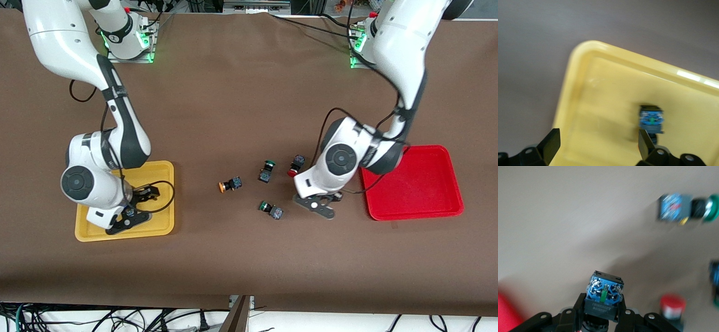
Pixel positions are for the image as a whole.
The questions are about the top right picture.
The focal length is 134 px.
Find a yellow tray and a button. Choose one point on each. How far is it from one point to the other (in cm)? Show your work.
Yellow tray: pixel (602, 86), depth ~ 24.0 cm
Button: pixel (650, 119), depth ~ 21.9 cm
Difference in the image plane ~ 9.7 cm
Depth difference = 24.0 - 21.9 = 2.1 cm
Straight-line distance = sqrt(difference in the image plane**2 + depth difference**2) = sqrt(9.7**2 + 2.1**2) = 9.9 cm
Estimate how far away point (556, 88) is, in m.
0.25
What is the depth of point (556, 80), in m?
0.24
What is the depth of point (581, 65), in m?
0.21
